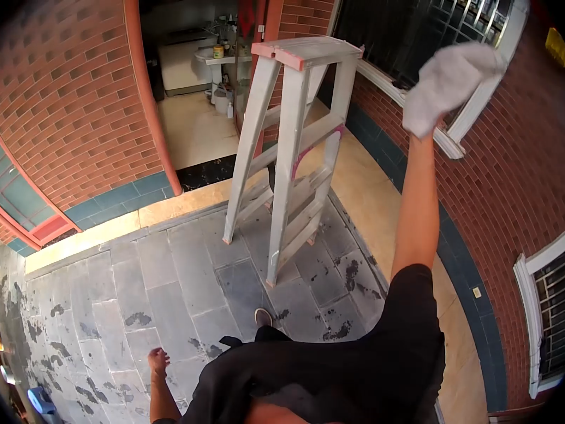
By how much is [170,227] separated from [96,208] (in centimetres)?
72.8

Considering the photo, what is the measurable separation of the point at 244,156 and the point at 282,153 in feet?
0.703

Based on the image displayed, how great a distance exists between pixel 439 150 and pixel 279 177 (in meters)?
1.618

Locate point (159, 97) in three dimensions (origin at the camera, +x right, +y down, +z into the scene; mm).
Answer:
(-1686, -1574, 2333)

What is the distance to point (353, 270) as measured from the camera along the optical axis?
1.672 metres

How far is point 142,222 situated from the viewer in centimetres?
154.2

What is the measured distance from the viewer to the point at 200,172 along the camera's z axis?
1.846 metres

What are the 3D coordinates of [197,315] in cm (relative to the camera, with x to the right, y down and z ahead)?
(-59.4, 73.2, 131.4)

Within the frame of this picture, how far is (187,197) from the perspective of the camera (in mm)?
1743

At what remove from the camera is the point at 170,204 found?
1.684 m

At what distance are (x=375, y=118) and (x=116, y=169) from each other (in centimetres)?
248.6

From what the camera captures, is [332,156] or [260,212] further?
[260,212]

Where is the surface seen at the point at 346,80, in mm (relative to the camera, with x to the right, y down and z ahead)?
(229, -460, 639)

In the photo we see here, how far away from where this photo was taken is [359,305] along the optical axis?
4.951 ft

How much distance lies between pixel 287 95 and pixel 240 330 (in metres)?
1.420

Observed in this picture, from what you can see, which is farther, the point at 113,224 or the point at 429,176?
the point at 113,224

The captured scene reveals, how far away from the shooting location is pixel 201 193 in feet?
5.826

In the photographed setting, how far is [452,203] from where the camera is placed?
60.84 inches

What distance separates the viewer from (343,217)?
185.9 cm

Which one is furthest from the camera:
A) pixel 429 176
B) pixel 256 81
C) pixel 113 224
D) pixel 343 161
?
pixel 343 161

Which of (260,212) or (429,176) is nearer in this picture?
(429,176)

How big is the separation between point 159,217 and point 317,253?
4.374 ft

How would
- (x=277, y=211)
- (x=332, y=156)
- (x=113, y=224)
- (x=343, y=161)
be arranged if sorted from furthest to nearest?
(x=343, y=161), (x=113, y=224), (x=332, y=156), (x=277, y=211)
